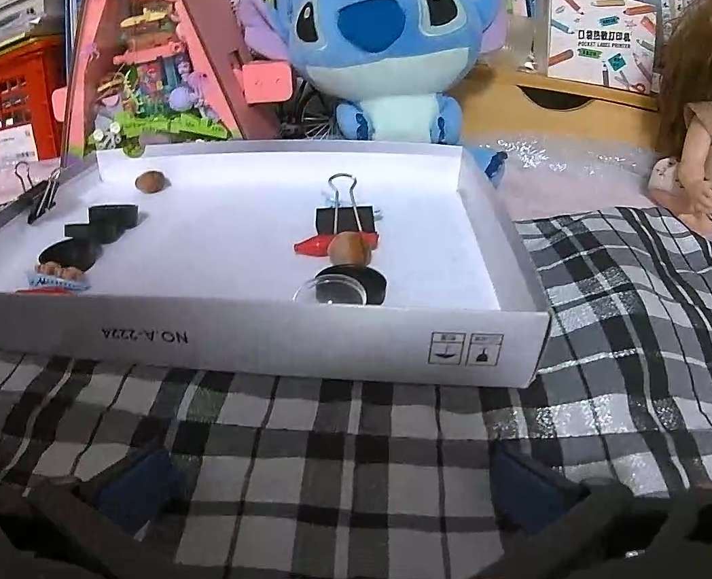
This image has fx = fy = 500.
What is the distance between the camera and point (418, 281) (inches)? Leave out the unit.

10.0

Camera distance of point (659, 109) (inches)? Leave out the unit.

16.7

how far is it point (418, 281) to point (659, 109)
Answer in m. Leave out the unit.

0.372

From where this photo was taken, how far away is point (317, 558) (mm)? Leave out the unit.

126

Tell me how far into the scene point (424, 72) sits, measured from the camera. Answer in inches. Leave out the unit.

13.5

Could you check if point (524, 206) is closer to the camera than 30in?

Yes

